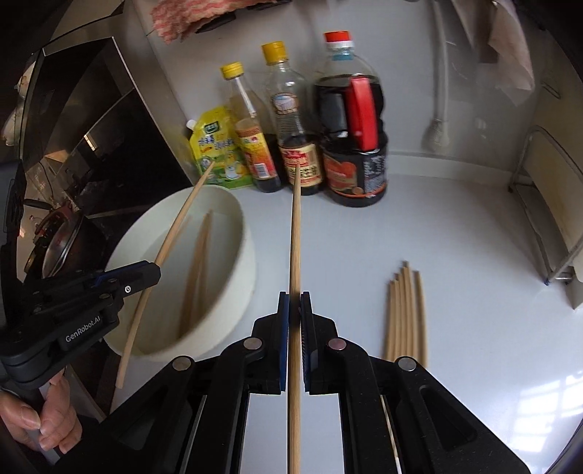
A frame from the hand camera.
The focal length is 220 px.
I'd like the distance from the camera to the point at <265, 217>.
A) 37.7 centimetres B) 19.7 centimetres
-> A
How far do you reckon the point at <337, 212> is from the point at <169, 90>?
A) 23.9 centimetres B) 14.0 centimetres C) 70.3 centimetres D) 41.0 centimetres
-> D
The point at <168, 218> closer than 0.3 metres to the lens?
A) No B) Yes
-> A
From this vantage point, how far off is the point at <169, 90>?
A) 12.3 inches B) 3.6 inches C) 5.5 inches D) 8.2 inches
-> A
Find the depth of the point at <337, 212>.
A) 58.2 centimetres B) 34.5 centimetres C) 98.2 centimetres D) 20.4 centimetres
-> B
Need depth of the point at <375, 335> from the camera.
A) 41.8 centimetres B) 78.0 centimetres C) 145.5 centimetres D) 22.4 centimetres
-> D
